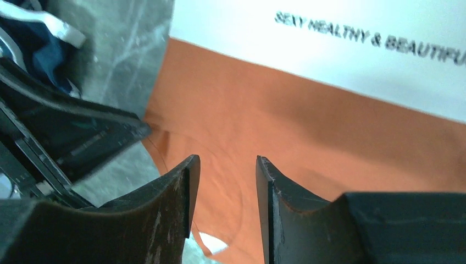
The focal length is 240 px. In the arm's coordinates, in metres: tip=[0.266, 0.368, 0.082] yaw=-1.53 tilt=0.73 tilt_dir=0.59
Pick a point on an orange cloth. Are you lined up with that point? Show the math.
Orange cloth: at (235, 111)
Where the gripper would land, going straight down: (264, 133)
Offset right in the image: about -0.028 m
Offset up in the image: about 0.018 m
Image right, in the arm's axes = (cos(yaw), sin(yaw)) = (cos(-1.53), sin(-1.53)) = (0.041, -0.999)
Image up, in the arm's axes = (-sin(yaw), cos(yaw)) = (0.999, 0.041)
Move = offset right * image right + offset up * image up = -0.028 * (0.041, -0.999) + 0.018 * (0.999, 0.041) = (0.017, 0.029) m
Target = tip + move = (0.266, 0.368) + (0.017, 0.029) = (0.283, 0.397) m
Distance to move = sqrt(0.017^2 + 0.029^2) = 0.034 m
Lined up (within 0.02 m)? 0.034 >= 0.02, so no
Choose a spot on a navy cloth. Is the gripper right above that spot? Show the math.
Navy cloth: at (45, 50)
Where the gripper would land, going straight down: (264, 133)
Offset right in the image: about -0.238 m
Offset up in the image: about 0.076 m
Image right, in the arm's axes = (cos(yaw), sin(yaw)) = (cos(-1.53), sin(-1.53)) = (0.041, -0.999)
Image up, in the arm's axes = (-sin(yaw), cos(yaw)) = (0.999, 0.041)
Move = offset right * image right + offset up * image up = -0.238 * (0.041, -0.999) + 0.076 * (0.999, 0.041) = (0.066, 0.241) m
Target = tip + move = (0.266, 0.368) + (0.066, 0.241) = (0.332, 0.609) m
Distance to move = sqrt(0.066^2 + 0.241^2) = 0.250 m
Lined up (within 0.02 m)? 0.250 >= 0.02, so no
